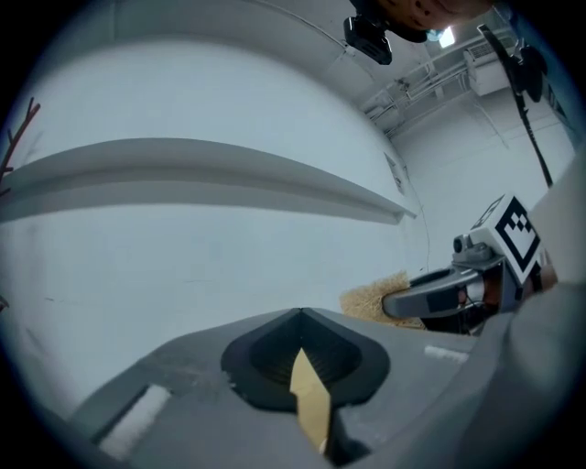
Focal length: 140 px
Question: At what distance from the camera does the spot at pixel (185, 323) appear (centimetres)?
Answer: 32.7 cm from the camera.

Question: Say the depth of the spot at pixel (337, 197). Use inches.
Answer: Its depth is about 32.9 in.

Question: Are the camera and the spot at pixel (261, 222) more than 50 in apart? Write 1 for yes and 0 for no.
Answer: 0

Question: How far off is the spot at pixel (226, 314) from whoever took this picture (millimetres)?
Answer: Depth: 406 mm.

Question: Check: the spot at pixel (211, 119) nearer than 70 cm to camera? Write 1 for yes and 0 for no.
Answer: 1

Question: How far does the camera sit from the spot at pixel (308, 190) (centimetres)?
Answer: It's 70.9 cm away.

